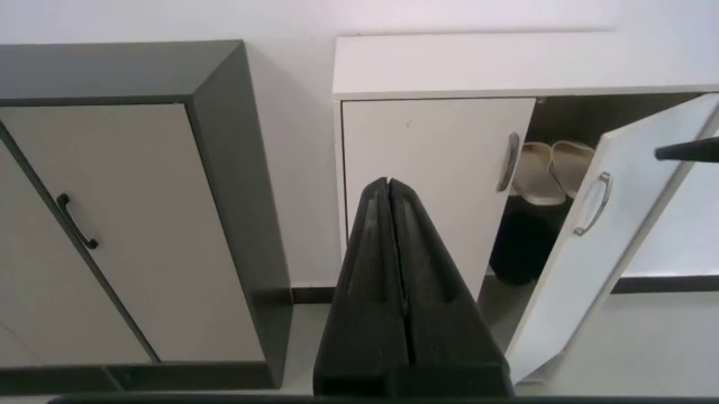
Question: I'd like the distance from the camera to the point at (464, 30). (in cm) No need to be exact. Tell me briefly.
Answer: Estimated at 74cm.

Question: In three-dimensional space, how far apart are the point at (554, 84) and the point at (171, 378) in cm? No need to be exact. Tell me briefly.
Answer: Estimated: 112cm.

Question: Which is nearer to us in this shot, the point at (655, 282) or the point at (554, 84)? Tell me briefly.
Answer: The point at (554, 84) is closer to the camera.

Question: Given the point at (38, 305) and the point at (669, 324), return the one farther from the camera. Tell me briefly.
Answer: It would be the point at (669, 324).

